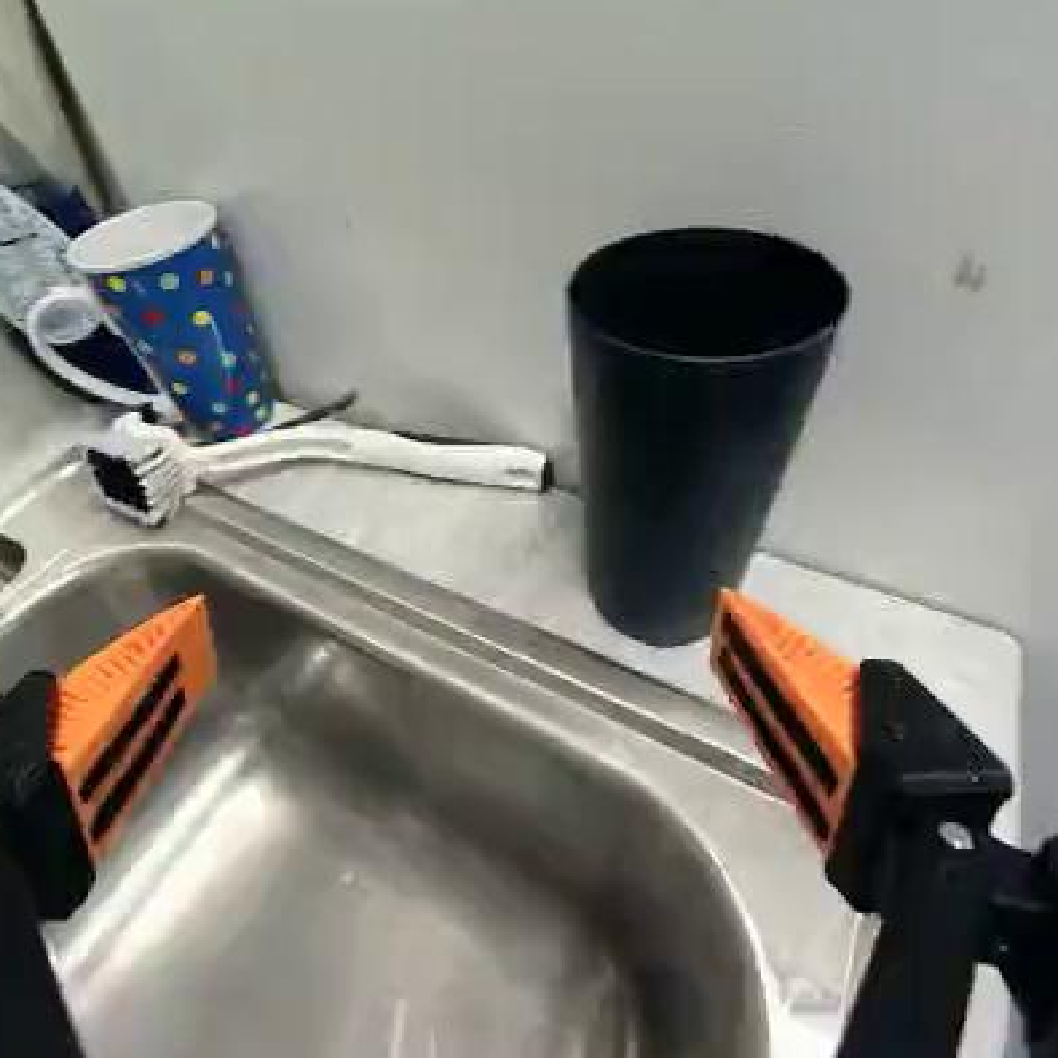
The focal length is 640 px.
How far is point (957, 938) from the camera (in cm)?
9.0
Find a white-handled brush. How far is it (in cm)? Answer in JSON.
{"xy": [148, 467], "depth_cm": 38.1}
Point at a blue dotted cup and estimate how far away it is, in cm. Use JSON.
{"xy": [159, 274], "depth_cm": 35.8}
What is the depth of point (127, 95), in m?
0.379
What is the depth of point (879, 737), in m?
0.114
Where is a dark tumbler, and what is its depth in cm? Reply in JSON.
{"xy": [703, 328], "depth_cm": 26.0}
